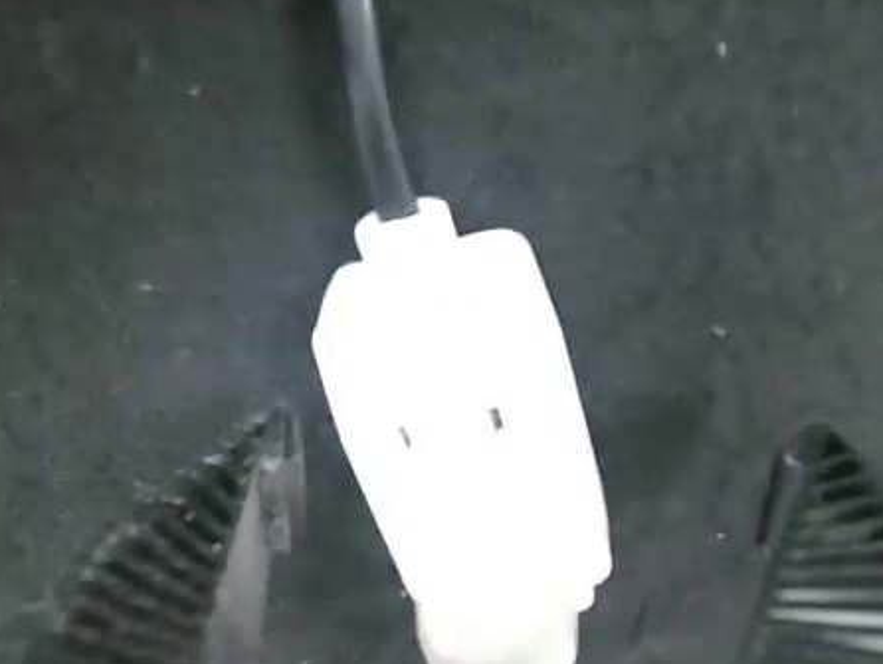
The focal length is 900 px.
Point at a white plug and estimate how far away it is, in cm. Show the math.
Position in the image: (436, 341)
Edge pixels: (380, 530), (595, 461)
Apparent size = √((595 − 380)² + (530 − 461)²) = 226 px
Actual size ≈ 3.2 cm
Depth = focal length × actual size ÷ apparent size = 900 × 3.2 ÷ 226 = 12.7 cm
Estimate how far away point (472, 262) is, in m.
0.117
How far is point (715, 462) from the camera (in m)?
0.138
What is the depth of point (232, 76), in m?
0.111
